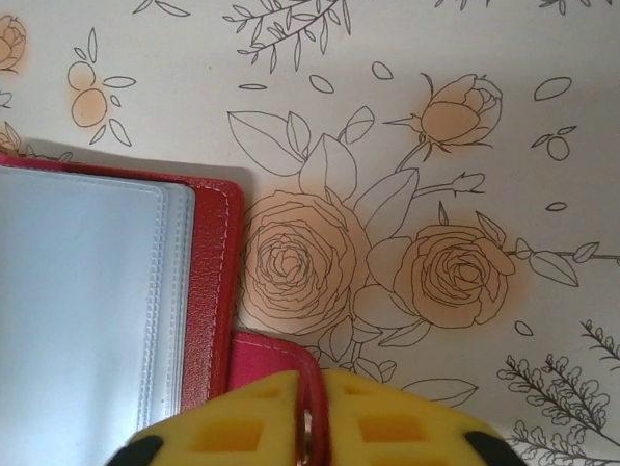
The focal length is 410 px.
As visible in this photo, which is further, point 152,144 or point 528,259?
point 152,144

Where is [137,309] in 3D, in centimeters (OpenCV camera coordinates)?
(-4.9, 2.2, 11.4)

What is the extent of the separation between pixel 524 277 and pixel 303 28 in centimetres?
8.4

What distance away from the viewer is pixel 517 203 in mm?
97

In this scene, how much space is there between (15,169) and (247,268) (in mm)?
79

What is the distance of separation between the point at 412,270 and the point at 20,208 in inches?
4.61

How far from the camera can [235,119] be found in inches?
4.37

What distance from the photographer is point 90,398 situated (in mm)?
119

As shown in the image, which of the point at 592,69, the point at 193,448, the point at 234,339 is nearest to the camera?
the point at 193,448

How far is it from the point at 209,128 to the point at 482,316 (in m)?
0.087

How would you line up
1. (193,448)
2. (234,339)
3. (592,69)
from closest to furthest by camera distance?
(193,448) → (592,69) → (234,339)

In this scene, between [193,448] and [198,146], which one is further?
[198,146]

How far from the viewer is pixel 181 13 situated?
113mm

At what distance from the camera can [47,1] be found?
123 millimetres

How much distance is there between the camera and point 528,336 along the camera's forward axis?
0.097 metres

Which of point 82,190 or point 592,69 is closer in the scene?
point 592,69

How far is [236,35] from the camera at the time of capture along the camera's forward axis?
4.33 inches

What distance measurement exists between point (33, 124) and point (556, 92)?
0.148 meters

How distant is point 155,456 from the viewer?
58mm

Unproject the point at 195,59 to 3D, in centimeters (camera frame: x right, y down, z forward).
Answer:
(-3.2, -4.8, 11.3)

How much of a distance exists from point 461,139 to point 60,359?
0.129 m

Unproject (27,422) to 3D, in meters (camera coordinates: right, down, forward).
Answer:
(-0.088, 0.059, 0.124)

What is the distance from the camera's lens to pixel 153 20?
0.378ft
